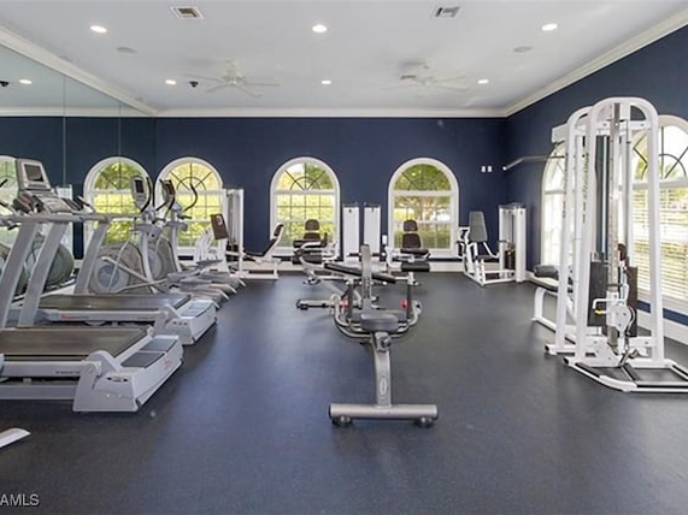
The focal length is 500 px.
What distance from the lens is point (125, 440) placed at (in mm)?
2569

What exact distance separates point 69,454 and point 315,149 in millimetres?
7859

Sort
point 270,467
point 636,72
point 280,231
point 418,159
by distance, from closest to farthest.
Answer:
point 270,467
point 636,72
point 280,231
point 418,159

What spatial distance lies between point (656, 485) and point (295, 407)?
1.84 metres

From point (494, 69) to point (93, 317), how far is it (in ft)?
18.7

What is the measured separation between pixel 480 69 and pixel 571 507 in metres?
5.94

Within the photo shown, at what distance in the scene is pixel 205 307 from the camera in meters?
5.00

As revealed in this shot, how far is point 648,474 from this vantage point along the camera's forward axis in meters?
2.26

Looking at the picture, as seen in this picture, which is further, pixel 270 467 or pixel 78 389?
pixel 78 389

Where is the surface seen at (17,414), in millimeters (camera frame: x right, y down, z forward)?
(-1893, 911, 2895)

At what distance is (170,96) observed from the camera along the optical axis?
8.47 m

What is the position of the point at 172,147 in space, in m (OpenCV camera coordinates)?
(-3.30, -2.13, 9.65)

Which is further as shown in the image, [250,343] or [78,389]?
[250,343]

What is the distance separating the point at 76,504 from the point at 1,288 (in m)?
2.33

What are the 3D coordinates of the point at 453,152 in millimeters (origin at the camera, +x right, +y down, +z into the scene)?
(2103, -2022, 9630)

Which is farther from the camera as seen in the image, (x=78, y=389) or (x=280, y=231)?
(x=280, y=231)

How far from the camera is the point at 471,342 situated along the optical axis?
4566mm

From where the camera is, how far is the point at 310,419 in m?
2.84

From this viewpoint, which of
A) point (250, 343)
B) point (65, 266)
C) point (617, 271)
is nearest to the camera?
point (617, 271)

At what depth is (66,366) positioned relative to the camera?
2.98 m

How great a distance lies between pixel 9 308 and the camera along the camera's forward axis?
3696 mm

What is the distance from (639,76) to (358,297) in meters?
3.90

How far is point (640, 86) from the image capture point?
5.41 m
